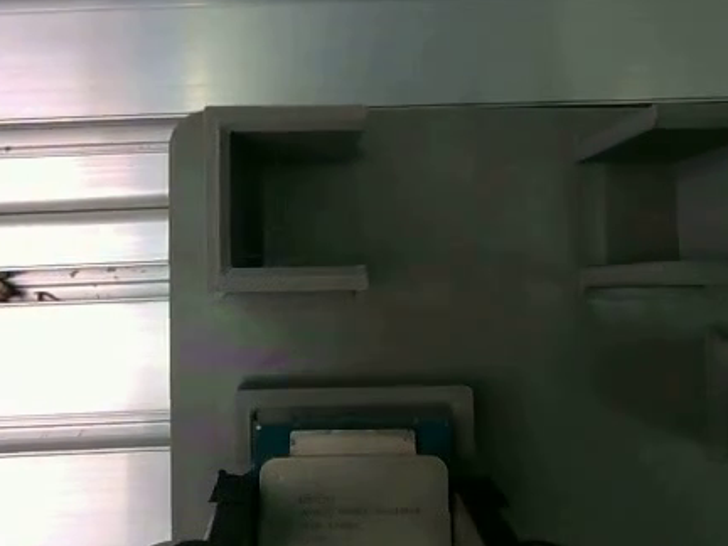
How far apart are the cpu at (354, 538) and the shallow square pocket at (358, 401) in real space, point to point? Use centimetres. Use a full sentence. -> The vector from the cpu at (354, 538) to the shallow square pocket at (358, 401) has a length of 3.1 cm.
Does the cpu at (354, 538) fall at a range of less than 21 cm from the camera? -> Yes.
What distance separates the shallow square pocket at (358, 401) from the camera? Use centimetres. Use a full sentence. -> The shallow square pocket at (358, 401) is at a depth of 16.3 cm.
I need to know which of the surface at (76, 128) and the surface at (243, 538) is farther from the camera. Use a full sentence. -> Ranking the surface at (76, 128) and the surface at (243, 538) by depth, the farther comes out as the surface at (76, 128).
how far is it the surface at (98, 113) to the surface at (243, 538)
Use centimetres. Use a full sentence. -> The direct distance between the surface at (98, 113) and the surface at (243, 538) works out to 11.6 cm.
